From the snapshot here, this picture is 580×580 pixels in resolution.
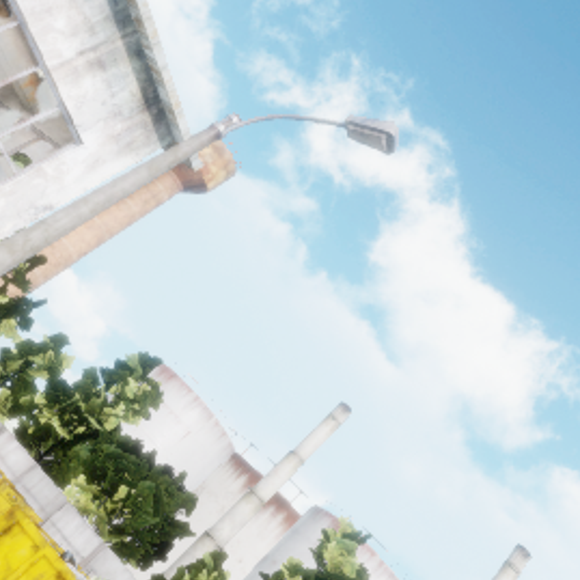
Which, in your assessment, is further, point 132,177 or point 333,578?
point 333,578

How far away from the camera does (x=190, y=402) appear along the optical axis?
74.7 metres

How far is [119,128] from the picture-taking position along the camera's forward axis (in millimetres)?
15550

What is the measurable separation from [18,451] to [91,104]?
26848 millimetres

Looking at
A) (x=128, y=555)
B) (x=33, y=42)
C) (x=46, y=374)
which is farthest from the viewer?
(x=46, y=374)

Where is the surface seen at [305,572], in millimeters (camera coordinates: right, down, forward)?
(1174, 11838, 31943)

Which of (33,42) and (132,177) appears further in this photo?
(33,42)

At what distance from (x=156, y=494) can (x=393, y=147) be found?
3161 centimetres

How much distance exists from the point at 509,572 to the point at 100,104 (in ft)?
182

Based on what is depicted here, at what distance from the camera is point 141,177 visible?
10.8 m

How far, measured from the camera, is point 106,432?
3959cm

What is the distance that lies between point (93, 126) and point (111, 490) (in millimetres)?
26515

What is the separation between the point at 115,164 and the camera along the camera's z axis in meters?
16.0

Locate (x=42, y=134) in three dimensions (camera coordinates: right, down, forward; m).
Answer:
(-5.36, -3.71, 17.11)

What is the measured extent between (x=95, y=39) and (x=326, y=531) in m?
26.1

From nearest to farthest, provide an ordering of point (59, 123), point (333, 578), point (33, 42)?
point (33, 42), point (59, 123), point (333, 578)

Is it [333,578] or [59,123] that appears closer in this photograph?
[59,123]

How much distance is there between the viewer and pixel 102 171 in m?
15.9

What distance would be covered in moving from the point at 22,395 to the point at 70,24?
114 feet

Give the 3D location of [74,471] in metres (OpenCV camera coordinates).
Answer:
(-10.38, 8.97, 41.00)

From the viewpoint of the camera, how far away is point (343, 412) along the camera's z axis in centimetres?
6929

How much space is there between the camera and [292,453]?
6756 cm

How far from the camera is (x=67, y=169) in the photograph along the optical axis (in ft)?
50.3
